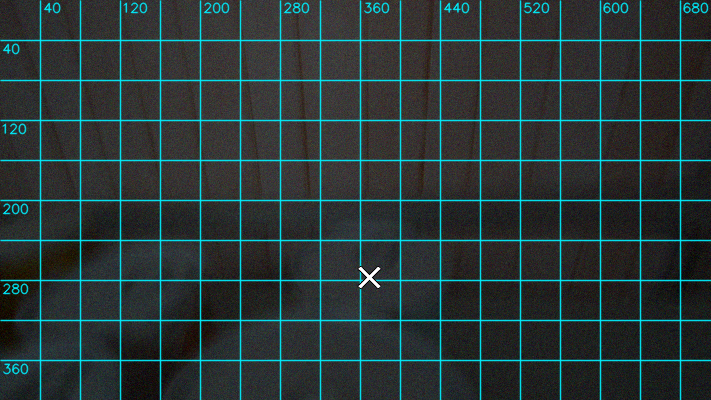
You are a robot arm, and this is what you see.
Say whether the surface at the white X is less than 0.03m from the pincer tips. Nope
